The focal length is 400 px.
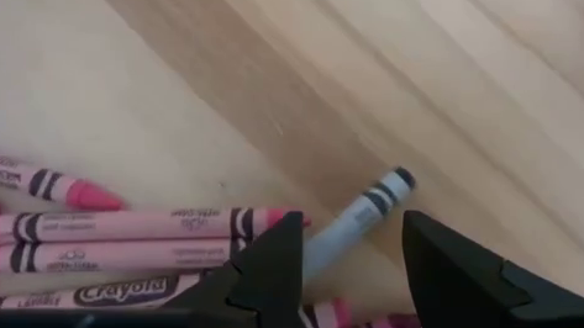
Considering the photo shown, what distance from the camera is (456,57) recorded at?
12.8 cm

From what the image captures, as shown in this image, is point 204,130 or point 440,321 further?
point 204,130

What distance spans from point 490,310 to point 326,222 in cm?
6.5

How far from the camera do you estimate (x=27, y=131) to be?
0.420 ft

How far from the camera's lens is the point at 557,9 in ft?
0.422

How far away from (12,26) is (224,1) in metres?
0.067

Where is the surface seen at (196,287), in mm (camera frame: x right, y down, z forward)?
(-15, 20, 66)

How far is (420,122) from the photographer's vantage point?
0.126 metres

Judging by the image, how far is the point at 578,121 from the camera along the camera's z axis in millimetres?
125

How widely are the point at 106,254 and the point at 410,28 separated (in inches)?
4.56

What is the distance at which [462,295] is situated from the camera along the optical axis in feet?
0.235

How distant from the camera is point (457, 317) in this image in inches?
2.92

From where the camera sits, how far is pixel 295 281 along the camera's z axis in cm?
8.6

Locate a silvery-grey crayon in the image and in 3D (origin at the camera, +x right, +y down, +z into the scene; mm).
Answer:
(359, 213), at (21, 15, 119)

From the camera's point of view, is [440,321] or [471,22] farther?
[471,22]

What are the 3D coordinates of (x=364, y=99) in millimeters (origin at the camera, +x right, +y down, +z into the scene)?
(24, -21, 127)

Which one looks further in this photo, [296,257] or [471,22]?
[471,22]

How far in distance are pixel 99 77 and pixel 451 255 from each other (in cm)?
11.5
